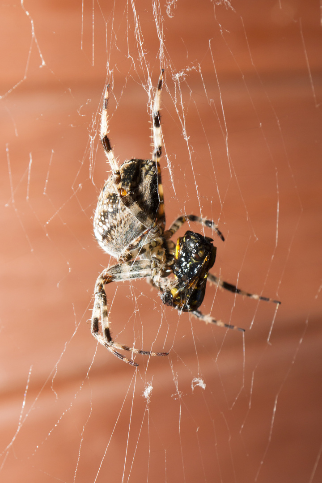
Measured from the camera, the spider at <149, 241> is 4.8 cm away.
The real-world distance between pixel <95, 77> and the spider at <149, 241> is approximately 3.4 cm.
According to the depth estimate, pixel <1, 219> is 6.1 cm from the camera.
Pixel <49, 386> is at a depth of 6.5 cm.
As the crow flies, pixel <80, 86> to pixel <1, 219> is 2.7 cm.
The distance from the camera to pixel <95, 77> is 6.2 cm.
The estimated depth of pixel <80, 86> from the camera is 6.3 cm.
